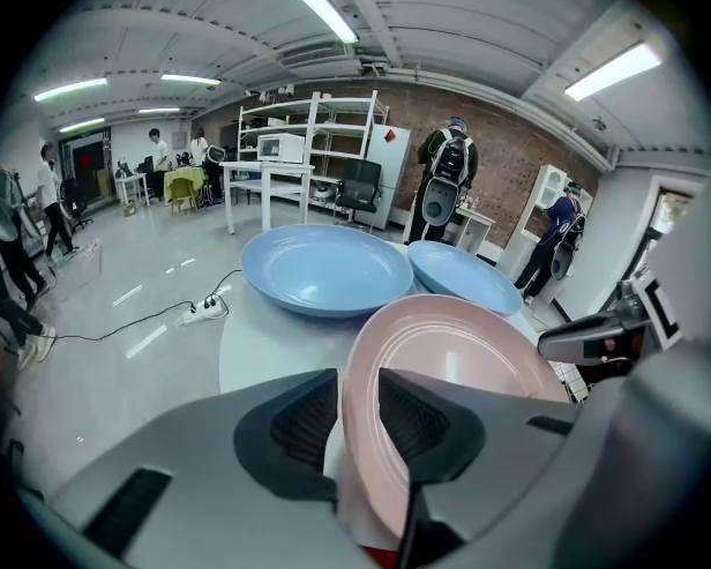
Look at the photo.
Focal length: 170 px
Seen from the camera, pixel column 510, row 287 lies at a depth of 1.0 feet.
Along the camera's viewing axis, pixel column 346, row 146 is 8.4 feet out.
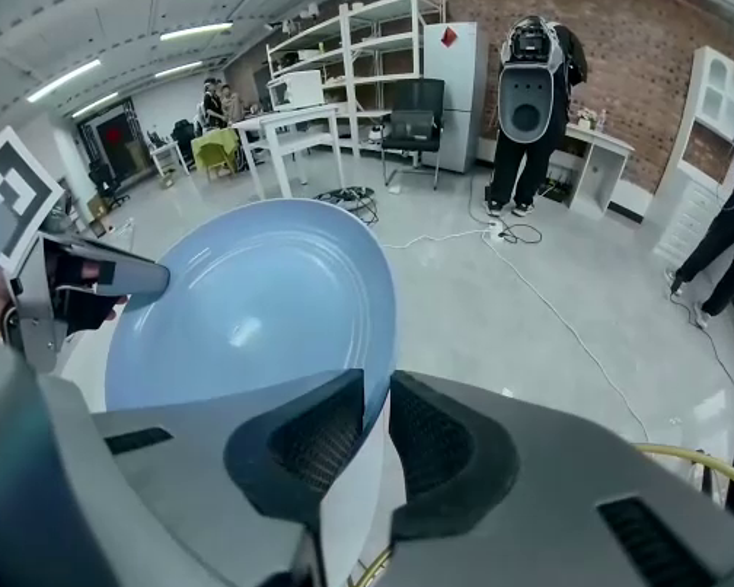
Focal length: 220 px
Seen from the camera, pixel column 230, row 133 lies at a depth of 7.4 feet.
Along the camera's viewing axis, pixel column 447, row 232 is 4.4 feet out.
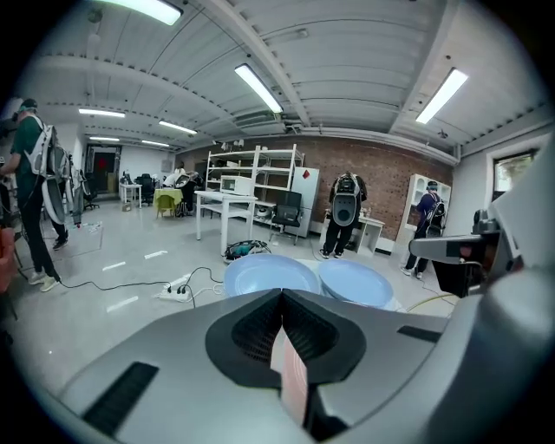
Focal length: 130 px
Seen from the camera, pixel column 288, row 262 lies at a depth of 1.4 feet.
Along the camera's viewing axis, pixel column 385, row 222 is 8.0 feet out.
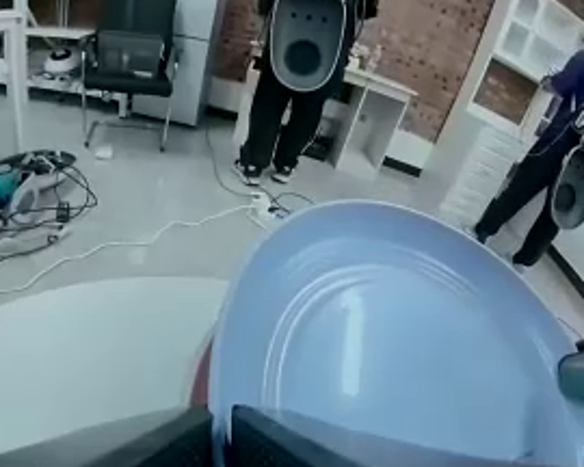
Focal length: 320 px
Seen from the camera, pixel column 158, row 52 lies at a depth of 5.2 feet.
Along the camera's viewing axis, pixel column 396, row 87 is 7.1 feet out.
